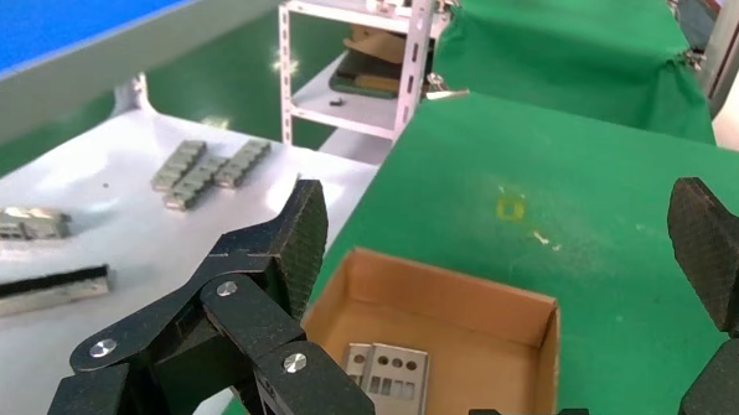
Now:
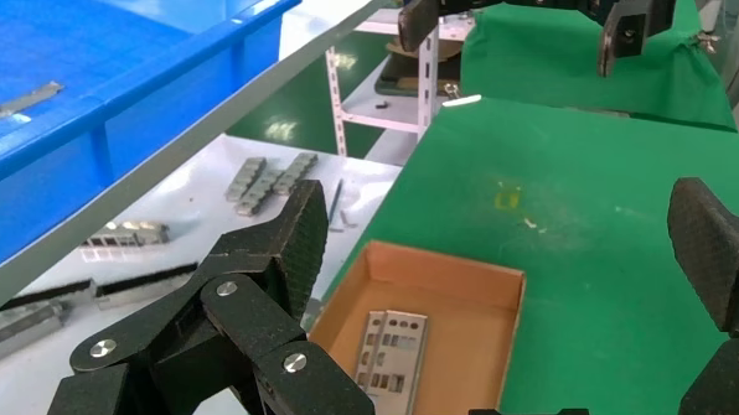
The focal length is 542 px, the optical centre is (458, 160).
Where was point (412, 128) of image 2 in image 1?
[369, 128]
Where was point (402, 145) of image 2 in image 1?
[357, 146]
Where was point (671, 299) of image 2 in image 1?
[718, 338]
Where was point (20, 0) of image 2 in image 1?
out of view
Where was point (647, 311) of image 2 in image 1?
[695, 353]
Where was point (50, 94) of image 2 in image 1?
out of view
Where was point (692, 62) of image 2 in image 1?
[678, 80]
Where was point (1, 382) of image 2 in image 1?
out of view
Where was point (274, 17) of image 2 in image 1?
out of view
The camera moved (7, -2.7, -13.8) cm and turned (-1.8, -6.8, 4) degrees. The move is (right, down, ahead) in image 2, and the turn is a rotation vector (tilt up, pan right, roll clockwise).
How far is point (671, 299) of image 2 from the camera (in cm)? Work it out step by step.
Same point in image 1: (718, 338)
Lens distortion: small
Corrected for the turn = (718, 338) rotated by (1.8, 6.8, -4) degrees = (812, 309)
Disparity in x = 812 − 671 = 141 px
Pixels from centre = 812 − 458 = 354 px
Depth = (focal length × move right − pixels from centre × move ahead) ÷ disparity = (542 × 7 − 354 × (-13.8)) ÷ 141 = (3794 − (-4885.2)) ÷ 141 = 8679.2 ÷ 141 = 61.6 cm
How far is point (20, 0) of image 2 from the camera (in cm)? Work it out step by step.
Same point in image 1: out of view, so can't triangulate
Depth ≈ 45.6 cm
